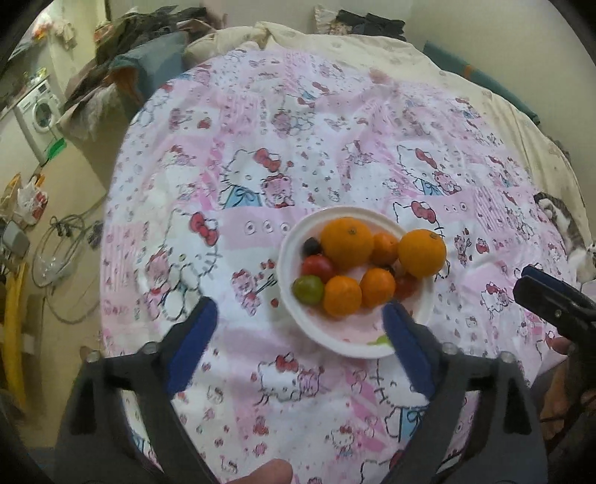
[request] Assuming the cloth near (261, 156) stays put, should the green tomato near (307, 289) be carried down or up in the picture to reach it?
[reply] up
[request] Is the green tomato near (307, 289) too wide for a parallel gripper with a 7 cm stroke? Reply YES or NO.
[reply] NO.
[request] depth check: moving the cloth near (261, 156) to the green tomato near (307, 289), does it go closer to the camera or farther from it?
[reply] closer
